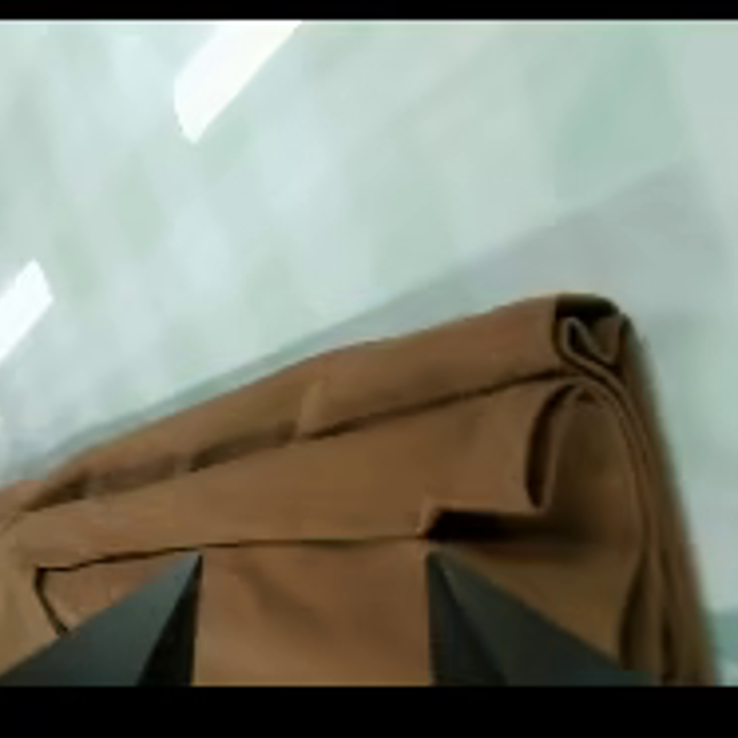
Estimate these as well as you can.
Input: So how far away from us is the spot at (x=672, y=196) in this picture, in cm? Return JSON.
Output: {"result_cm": 25.7}
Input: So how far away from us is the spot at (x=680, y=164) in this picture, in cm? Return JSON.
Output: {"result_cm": 25.3}
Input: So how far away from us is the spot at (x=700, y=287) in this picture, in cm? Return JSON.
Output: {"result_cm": 25.6}
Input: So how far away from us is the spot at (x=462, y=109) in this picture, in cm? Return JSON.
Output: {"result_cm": 30.1}
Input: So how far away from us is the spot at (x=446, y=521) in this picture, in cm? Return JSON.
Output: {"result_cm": 28.8}
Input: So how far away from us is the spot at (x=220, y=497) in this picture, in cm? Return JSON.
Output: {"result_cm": 35.2}
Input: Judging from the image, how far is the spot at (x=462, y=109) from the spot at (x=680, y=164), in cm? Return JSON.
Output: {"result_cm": 7.8}
